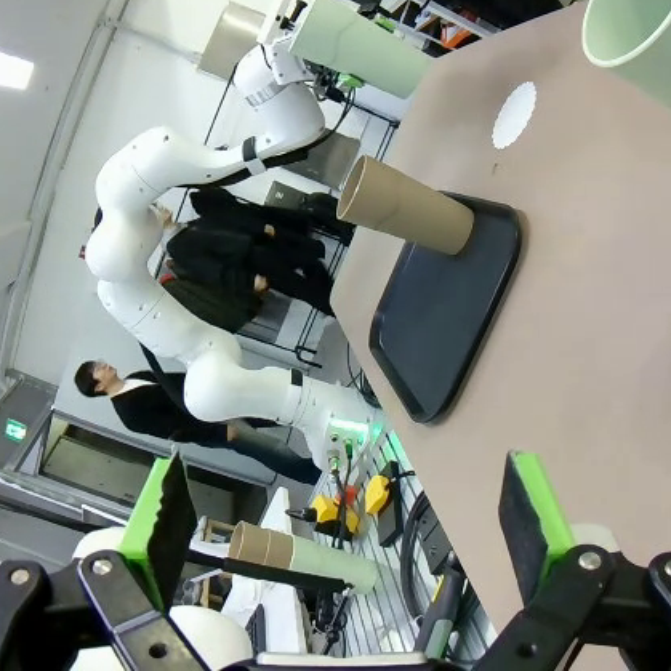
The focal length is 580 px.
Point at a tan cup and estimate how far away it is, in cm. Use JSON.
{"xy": [383, 199], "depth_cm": 65.5}
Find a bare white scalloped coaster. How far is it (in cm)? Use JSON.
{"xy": [514, 114], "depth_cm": 69.2}
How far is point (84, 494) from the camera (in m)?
4.00
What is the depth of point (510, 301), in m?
0.56
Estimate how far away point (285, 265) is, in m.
4.20
